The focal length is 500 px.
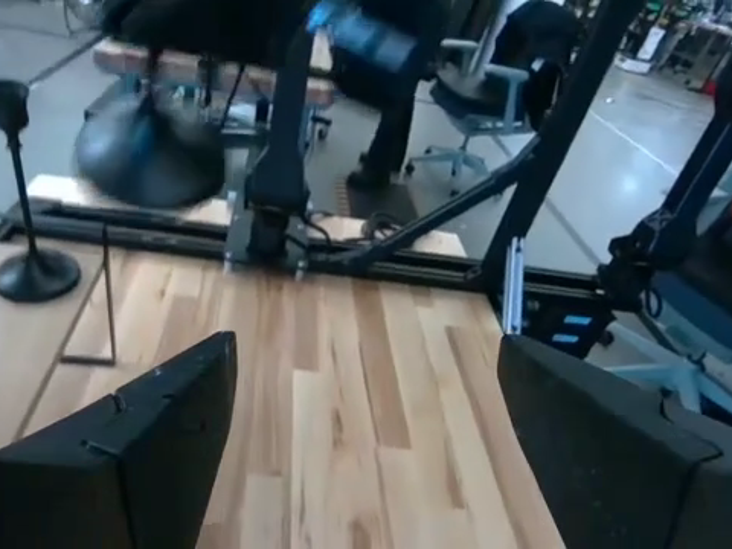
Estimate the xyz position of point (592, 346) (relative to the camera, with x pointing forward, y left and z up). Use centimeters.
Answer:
(94.6, -41.6, -13.4)

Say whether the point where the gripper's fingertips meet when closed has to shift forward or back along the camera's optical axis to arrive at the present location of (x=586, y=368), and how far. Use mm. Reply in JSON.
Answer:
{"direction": "back", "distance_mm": 20}

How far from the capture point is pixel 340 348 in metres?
0.662

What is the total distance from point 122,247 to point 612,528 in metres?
0.770

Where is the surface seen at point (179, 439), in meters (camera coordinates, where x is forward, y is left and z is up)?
(0.073, 0.029, -0.025)

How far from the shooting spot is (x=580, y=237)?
318.7cm

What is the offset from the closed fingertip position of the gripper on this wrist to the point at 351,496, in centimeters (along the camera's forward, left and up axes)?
(38.3, 1.6, -20.3)

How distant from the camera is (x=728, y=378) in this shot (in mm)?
2506

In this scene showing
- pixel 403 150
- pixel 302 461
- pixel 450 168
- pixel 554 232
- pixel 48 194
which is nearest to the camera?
pixel 302 461

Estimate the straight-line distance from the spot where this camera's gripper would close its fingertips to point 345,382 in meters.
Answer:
0.521

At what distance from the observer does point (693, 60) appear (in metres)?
5.443

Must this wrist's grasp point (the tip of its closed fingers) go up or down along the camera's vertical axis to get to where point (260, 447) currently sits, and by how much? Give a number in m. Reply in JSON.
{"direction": "down", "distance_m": 0.162}

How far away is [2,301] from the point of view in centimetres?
38.7

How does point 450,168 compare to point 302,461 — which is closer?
point 302,461

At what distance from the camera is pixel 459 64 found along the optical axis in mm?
3697

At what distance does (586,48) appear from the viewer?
632 mm

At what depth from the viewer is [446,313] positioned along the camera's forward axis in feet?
2.583

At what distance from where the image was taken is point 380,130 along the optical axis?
3.371 metres

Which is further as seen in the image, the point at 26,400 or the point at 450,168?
the point at 450,168

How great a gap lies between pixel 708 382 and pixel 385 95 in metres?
2.489

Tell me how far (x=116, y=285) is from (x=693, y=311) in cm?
201.6

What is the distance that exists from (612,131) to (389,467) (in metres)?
5.345

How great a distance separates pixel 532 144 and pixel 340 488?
1.715 ft

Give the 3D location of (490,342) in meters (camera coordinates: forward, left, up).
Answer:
(0.755, -0.184, -0.102)

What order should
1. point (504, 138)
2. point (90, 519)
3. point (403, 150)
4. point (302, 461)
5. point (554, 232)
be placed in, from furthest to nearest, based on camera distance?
point (504, 138) > point (403, 150) > point (554, 232) > point (302, 461) > point (90, 519)

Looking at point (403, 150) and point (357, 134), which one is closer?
point (403, 150)

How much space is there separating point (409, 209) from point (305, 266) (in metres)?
2.409
